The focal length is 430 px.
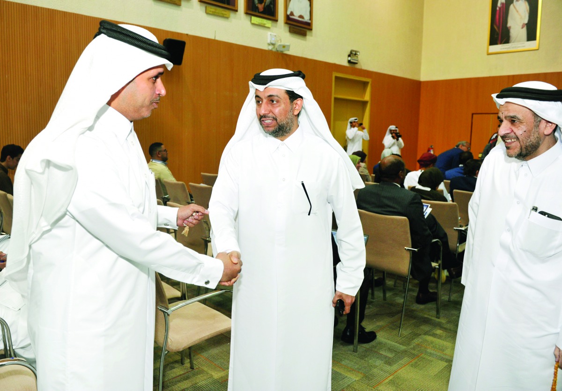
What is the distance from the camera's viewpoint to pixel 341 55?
10.6m

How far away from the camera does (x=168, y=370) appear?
2.93 metres

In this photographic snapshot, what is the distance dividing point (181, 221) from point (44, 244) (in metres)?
0.70

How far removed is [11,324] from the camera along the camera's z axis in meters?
2.02

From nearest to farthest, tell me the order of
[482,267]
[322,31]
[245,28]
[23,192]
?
1. [23,192]
2. [482,267]
3. [245,28]
4. [322,31]

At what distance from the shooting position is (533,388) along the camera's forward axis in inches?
76.5

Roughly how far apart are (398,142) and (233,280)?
34.3ft

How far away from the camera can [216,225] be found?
6.78ft

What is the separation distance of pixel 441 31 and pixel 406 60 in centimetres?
138

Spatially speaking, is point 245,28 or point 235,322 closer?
point 235,322

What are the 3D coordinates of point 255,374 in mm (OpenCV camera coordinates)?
(-124, 866, 2076)

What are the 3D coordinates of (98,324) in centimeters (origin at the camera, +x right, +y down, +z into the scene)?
(-64, 45, 150)

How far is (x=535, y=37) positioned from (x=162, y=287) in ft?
41.0

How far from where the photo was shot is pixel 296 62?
31.3ft

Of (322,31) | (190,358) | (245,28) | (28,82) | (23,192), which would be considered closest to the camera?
(23,192)

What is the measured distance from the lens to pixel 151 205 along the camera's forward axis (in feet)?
5.78

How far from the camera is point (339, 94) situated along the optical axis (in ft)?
36.2

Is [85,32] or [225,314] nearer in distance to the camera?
[225,314]

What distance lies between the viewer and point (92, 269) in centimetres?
150

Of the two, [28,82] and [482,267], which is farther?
[28,82]

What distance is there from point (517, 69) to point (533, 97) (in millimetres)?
11475

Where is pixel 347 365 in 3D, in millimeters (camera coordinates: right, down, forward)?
(470, 1201, 3021)

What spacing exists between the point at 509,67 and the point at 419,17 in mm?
3019
